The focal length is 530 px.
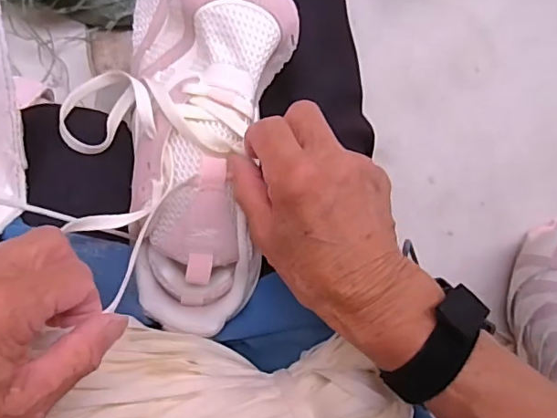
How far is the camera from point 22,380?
0.684 ft

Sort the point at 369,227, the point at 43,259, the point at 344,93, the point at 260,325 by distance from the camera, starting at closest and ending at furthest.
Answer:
1. the point at 43,259
2. the point at 369,227
3. the point at 260,325
4. the point at 344,93

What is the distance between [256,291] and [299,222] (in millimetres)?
129

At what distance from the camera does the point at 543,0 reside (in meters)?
0.773

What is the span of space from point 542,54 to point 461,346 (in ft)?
2.171

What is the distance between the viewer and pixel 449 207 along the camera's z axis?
765 millimetres

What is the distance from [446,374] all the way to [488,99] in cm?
60.3

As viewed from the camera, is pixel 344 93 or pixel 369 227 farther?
pixel 344 93

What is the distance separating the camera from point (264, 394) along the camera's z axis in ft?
1.025

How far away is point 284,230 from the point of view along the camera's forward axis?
0.267 metres

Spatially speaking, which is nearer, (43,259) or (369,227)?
(43,259)

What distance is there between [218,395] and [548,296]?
1.737ft

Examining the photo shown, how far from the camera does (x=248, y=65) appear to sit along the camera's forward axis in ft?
1.052

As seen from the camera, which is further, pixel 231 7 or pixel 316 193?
pixel 231 7

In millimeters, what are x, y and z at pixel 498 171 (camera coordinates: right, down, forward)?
(312, -53, 777)

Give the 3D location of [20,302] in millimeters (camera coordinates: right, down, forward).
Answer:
(-102, 37, 204)

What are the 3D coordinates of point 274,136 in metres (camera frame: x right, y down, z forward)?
(-0.003, -0.037, 0.272)

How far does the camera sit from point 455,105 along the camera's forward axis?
75.5cm

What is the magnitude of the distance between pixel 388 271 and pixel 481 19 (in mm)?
610

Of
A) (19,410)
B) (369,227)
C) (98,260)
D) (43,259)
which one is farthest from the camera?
(98,260)

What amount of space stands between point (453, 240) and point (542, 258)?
0.376ft

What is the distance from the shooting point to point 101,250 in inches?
12.48

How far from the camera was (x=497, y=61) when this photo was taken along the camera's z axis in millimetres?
767
